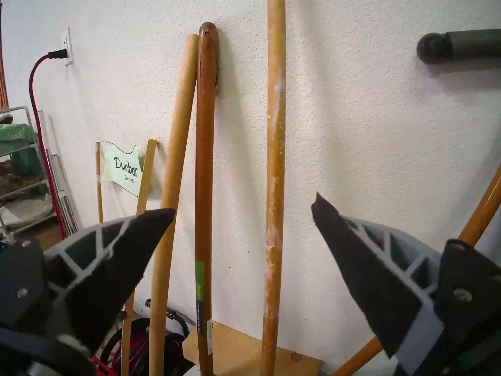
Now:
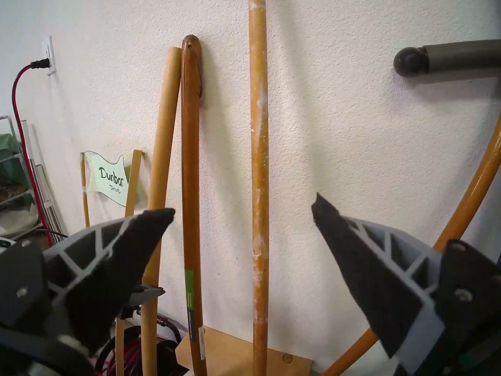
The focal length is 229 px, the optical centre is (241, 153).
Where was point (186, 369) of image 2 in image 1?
[192, 364]
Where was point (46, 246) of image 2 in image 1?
[59, 236]
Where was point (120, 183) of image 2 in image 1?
[134, 173]
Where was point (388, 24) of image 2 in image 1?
[410, 11]
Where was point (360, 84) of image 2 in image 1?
[382, 72]
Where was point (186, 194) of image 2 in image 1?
[200, 185]
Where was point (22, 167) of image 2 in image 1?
[37, 157]
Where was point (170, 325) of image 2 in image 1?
[178, 318]
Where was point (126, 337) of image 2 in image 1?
[133, 329]
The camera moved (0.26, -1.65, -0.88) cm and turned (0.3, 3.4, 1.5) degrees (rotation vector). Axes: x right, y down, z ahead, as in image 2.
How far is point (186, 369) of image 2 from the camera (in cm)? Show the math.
Same point in image 1: (192, 364)
Lens distortion: too large to triangulate
Estimated depth ~ 76.0 cm
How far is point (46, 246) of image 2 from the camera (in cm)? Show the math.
Same point in image 1: (59, 236)
Lens distortion: too large to triangulate
Estimated depth ~ 103.6 cm
